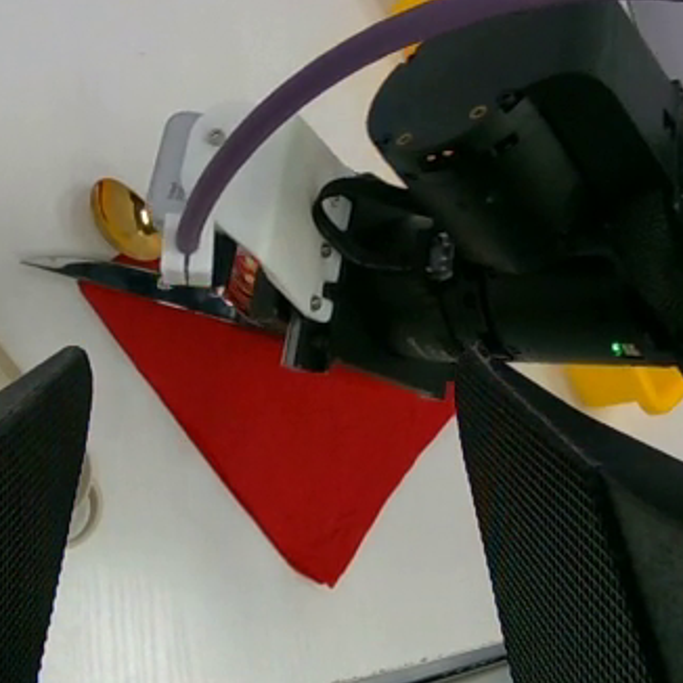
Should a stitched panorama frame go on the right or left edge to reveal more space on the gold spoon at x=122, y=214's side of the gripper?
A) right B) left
B
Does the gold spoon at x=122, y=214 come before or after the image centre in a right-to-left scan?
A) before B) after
B
